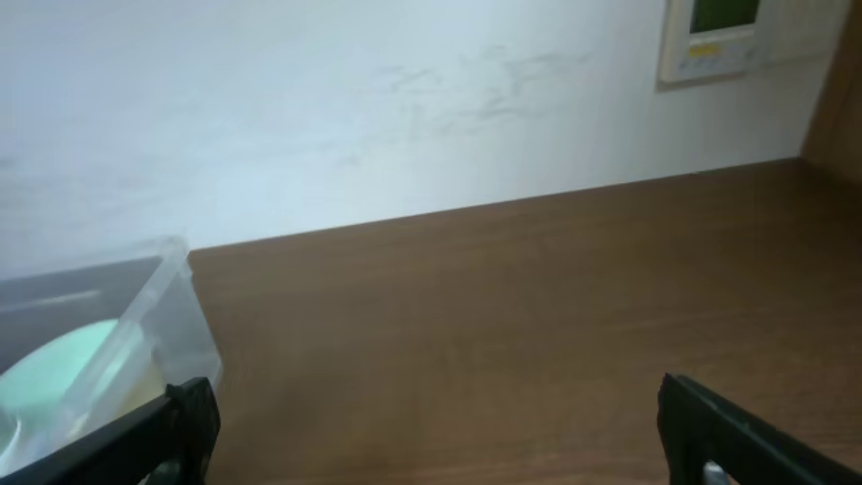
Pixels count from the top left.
Estimate the straight-line distance from the gripper tips to the container located at 76,330. Measure in millimeters. Tell me briefly. The fingertips are 446 millimetres from the container located at 76,330.
